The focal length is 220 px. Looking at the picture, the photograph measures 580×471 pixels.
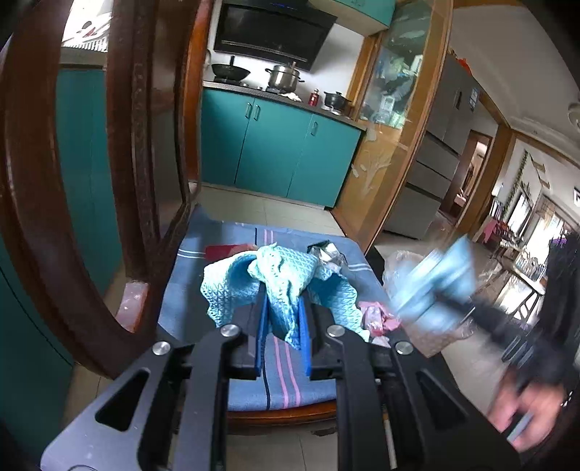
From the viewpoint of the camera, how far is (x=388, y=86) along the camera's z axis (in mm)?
1249

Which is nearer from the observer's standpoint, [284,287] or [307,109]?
[284,287]

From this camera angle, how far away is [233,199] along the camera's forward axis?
1567 mm

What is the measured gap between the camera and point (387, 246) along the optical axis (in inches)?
65.65

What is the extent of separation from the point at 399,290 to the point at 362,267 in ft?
1.09

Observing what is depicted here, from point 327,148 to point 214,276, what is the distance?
1644mm

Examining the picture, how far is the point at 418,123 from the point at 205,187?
150.7 centimetres

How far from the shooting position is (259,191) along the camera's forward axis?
169.0 cm

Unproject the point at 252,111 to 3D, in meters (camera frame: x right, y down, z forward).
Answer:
(-0.194, -0.830, 1.350)

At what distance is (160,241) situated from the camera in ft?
0.74

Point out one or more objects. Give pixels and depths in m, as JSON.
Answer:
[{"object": "blue cloth", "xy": [276, 275], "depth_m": 0.104}]

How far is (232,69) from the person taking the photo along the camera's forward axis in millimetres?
1257

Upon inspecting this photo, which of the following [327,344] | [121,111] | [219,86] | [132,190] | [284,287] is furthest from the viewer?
[219,86]

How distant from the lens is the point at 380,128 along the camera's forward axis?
4.352 feet

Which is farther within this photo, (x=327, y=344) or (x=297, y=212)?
(x=297, y=212)

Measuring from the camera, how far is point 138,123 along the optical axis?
0.14 metres

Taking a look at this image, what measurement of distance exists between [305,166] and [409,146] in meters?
0.80

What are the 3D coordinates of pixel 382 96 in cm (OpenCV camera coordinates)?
(77.2, -103.9, 133.2)
